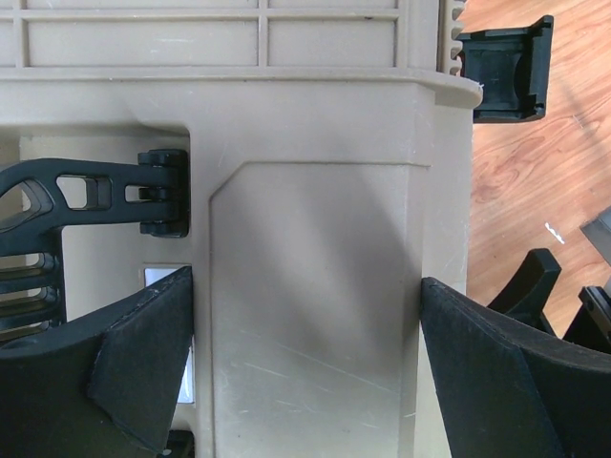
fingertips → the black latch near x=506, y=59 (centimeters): 14.0
